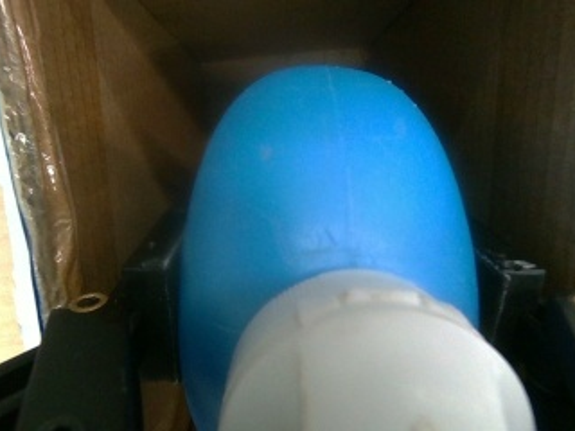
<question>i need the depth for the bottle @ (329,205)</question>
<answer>0.071 m</answer>
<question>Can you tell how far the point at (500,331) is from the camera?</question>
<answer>0.080 m</answer>
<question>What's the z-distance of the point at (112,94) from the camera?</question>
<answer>0.097 m</answer>
